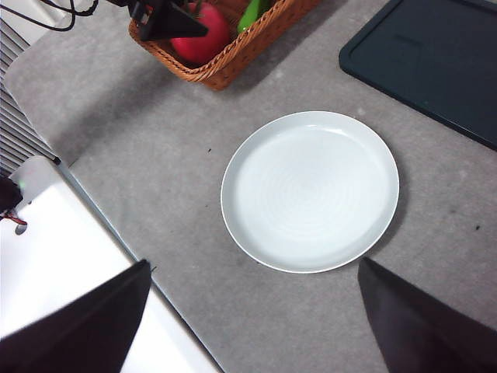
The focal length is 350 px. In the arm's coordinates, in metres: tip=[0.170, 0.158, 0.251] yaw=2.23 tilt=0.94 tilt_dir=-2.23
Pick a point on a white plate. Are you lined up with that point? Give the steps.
White plate: at (311, 191)
Where the gripper would land if it went straight down: (335, 343)
Gap right in the picture: about -0.009 m
Gap up in the picture: about 0.149 m
Picture right, in the arm's axes = (cos(yaw), sin(yaw)) = (cos(2.23), sin(2.23)) = (-0.612, 0.790)
Picture up, in the arm's axes = (-sin(yaw), cos(yaw)) = (-0.790, -0.612)
Move = gap right * picture right + gap up * picture up = -0.009 * (-0.612, 0.790) + 0.149 * (-0.790, -0.612) = (-0.112, -0.098) m
New position = tip + move = (0.170, 0.158) + (-0.112, -0.098) = (0.058, 0.060) m
Length of the move = sqrt((-0.112)^2 + (-0.098)^2) = 0.149 m
Lined up (within 0.02 m)? 0.149 >= 0.02, so no
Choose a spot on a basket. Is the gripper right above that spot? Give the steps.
Basket: at (232, 58)
Where the gripper would land if it went straight down: (335, 343)
Gap right in the picture: about -0.081 m
Gap up in the picture: about 0.310 m
Picture right, in the arm's axes = (cos(yaw), sin(yaw)) = (cos(2.23), sin(2.23)) = (-0.612, 0.790)
Picture up, in the arm's axes = (-sin(yaw), cos(yaw)) = (-0.790, -0.612)
Move = gap right * picture right + gap up * picture up = -0.081 * (-0.612, 0.790) + 0.310 * (-0.790, -0.612) = (-0.195, -0.254) m
New position = tip + move = (0.170, 0.158) + (-0.195, -0.254) = (-0.025, -0.096) m
Length of the move = sqrt((-0.195)^2 + (-0.254)^2) = 0.320 m
Lined up (within 0.02 m)? 0.320 >= 0.02, so no
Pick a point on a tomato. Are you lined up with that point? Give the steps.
Tomato: at (203, 40)
Where the gripper would land if it went straight down: (335, 343)
Gap right in the picture: about -0.121 m
Gap up in the picture: about 0.350 m
Picture right, in the arm's axes = (cos(yaw), sin(yaw)) = (cos(2.23), sin(2.23)) = (-0.612, 0.790)
Picture up, in the arm's axes = (-sin(yaw), cos(yaw)) = (-0.790, -0.612)
Move = gap right * picture right + gap up * picture up = -0.121 * (-0.612, 0.790) + 0.350 * (-0.790, -0.612) = (-0.202, -0.310) m
New position = tip + move = (0.170, 0.158) + (-0.202, -0.310) = (-0.032, -0.152) m
Length of the move = sqrt((-0.202)^2 + (-0.310)^2) = 0.370 m
Lined up (within 0.02 m)? 0.370 >= 0.02, so no
